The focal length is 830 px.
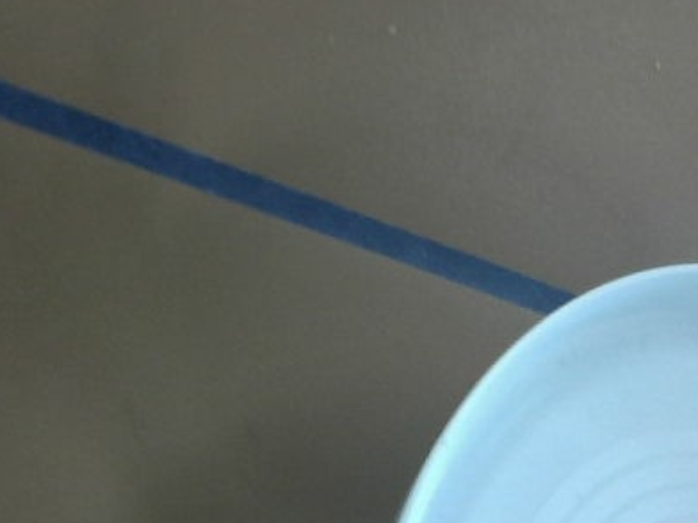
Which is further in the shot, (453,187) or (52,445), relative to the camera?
(453,187)

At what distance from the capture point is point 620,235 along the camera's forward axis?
0.28 m

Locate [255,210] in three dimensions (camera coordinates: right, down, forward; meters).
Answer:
(-0.027, -0.015, 0.238)

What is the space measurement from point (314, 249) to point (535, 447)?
0.09m

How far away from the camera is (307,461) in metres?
0.24

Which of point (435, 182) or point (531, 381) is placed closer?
point (531, 381)

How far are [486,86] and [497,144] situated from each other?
0.02 metres

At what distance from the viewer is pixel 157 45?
0.23m

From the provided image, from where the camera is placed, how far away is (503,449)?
7.11 inches

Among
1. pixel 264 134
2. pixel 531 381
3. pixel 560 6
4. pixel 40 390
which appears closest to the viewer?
pixel 531 381

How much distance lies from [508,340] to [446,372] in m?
0.02

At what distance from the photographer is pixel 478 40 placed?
26.5 cm

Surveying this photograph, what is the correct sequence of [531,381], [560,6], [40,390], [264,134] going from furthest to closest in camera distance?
1. [560,6]
2. [264,134]
3. [40,390]
4. [531,381]

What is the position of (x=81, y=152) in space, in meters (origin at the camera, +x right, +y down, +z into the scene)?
(-0.073, -0.030, 0.223)

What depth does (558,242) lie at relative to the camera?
26.9cm

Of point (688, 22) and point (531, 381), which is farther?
point (688, 22)

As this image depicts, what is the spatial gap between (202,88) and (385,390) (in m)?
0.10

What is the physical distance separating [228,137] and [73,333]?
0.229ft

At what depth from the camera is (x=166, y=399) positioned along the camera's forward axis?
226 millimetres

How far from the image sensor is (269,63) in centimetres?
24.2

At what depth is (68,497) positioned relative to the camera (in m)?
0.22

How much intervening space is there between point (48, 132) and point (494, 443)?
141 millimetres

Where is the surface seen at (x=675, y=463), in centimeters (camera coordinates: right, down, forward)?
(7.6, 4.7, 19.5)
